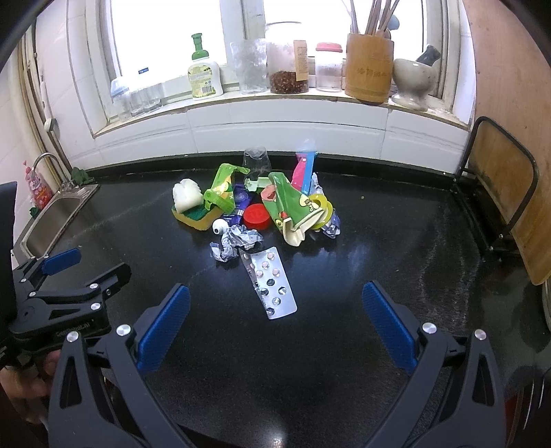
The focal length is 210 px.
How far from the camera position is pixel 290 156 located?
0.442m

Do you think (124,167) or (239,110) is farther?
(124,167)

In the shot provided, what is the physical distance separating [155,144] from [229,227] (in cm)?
37.7

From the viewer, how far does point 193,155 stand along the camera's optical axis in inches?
19.31

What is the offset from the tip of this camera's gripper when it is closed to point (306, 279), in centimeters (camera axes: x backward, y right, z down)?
(-15.5, 4.1, 3.6)

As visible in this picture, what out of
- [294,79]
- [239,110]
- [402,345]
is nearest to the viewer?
[402,345]

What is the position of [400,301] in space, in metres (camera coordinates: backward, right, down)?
(-0.244, 0.172, 0.103)

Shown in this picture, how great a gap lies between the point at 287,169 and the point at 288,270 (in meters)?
0.256

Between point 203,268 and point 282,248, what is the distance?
0.126 m

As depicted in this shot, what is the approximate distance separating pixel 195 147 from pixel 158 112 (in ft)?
0.464

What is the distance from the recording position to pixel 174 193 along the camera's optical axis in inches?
13.69

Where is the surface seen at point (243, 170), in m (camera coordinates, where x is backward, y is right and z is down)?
(-0.407, -0.063, -0.112)

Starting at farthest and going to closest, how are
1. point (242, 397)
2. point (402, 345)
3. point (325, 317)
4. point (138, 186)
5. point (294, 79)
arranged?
point (138, 186)
point (294, 79)
point (325, 317)
point (242, 397)
point (402, 345)

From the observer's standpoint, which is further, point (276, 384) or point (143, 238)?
point (143, 238)

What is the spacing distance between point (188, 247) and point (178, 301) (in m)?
0.257

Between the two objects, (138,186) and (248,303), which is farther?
(138,186)

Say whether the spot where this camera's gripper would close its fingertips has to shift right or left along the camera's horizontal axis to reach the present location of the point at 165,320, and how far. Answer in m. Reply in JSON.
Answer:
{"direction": "left", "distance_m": 0.052}

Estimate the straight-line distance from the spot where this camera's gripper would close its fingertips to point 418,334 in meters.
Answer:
0.087

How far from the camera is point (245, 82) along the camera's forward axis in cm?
37.8

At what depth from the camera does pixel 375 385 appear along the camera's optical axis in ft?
0.571

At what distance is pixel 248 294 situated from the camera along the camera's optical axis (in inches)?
10.80

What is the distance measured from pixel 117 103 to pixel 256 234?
660 millimetres

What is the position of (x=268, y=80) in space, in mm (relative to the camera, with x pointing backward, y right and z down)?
(-372, -16, -310)

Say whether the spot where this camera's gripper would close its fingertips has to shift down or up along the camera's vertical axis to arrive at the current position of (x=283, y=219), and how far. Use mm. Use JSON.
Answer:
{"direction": "up", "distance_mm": 47}

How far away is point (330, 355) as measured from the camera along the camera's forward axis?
21.0cm

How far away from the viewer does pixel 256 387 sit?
0.189 m

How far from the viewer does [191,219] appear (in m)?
0.343
